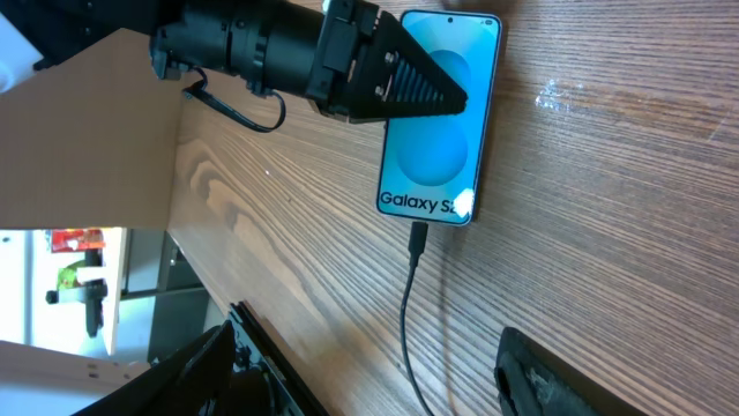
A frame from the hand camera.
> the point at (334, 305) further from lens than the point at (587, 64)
Yes
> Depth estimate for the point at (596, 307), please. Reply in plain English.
It's 21.3 cm away.
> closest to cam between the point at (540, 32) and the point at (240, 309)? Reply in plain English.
The nearer one is the point at (540, 32).
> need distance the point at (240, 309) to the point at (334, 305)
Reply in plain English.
I get 20.8 cm.
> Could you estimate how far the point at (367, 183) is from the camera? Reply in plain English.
About 35.4 cm.
